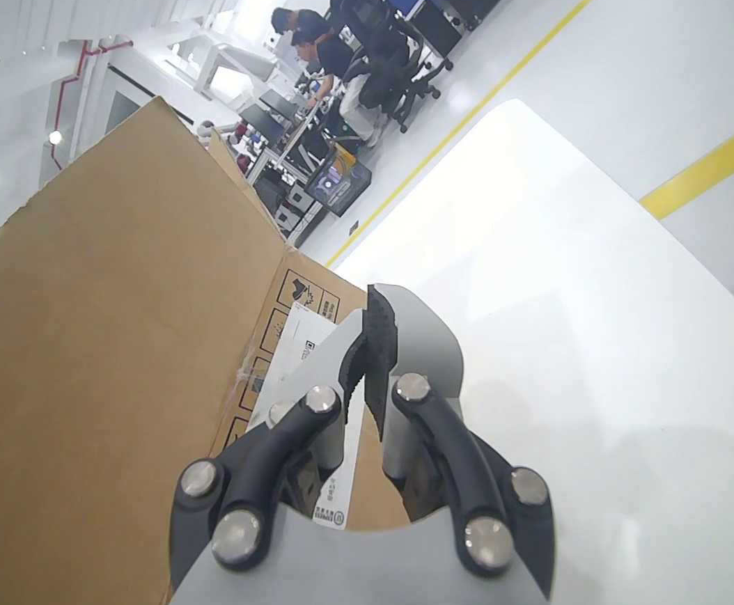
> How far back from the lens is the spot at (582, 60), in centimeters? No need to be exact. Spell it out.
One hundred thirty-six centimetres.
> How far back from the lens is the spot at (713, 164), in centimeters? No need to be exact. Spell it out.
Seventy-seven centimetres.
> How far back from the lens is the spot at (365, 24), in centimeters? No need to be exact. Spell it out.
Two hundred forty-seven centimetres.
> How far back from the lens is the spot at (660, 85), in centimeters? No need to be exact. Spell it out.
One hundred centimetres.
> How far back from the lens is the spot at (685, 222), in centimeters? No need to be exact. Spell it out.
Seventy-seven centimetres.
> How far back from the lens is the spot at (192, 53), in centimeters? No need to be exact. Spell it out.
Four hundred forty-five centimetres.
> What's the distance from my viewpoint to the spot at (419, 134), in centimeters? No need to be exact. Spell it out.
Two hundred thirty-one centimetres.
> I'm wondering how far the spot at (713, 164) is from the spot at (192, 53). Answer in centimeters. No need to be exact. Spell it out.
Five hundred seventy-five centimetres.
